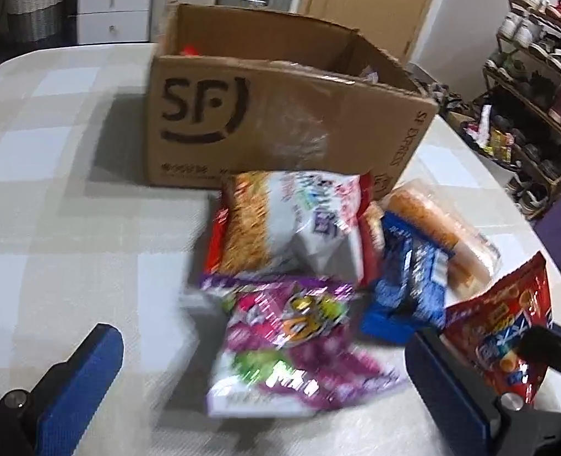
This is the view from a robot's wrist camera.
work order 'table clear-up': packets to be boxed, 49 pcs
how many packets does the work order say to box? the work order says 49 pcs.
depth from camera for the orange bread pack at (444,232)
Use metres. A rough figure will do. 0.26 meters
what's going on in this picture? a robot gripper is over a pale table where several colourful packets lie in front of a cardboard box, with shoe racks off to the right.
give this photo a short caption snack-style packets by a shipping box
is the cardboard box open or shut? open at the top
